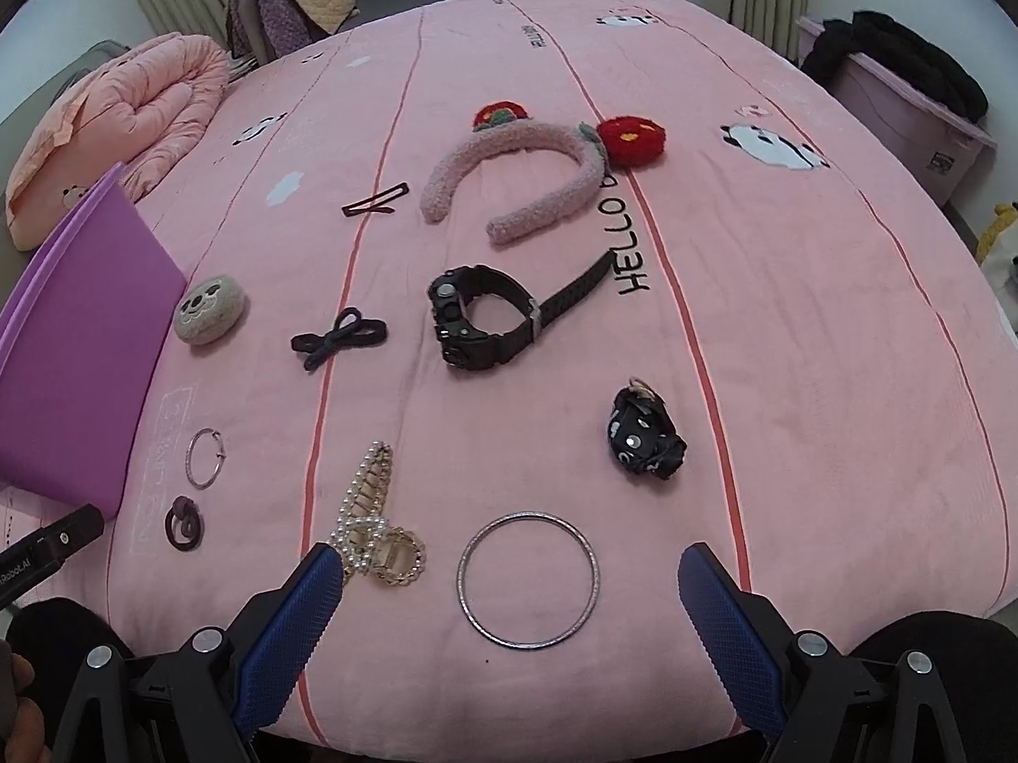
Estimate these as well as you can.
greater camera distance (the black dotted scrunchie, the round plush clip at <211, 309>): The round plush clip
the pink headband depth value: 34 centimetres
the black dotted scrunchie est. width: 4 centimetres
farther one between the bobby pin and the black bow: The bobby pin
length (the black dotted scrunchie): 5 centimetres
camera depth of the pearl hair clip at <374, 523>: 22 centimetres
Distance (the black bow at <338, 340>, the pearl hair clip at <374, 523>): 14 centimetres
